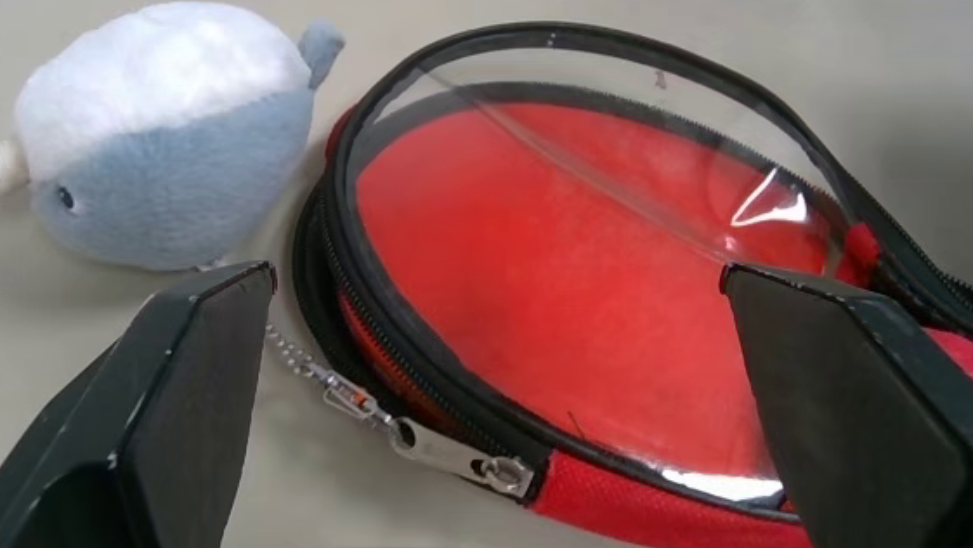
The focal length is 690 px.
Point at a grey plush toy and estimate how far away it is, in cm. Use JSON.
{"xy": [155, 146], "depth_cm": 16.1}
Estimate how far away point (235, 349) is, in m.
0.087
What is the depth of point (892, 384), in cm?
6.7
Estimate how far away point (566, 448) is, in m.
0.139
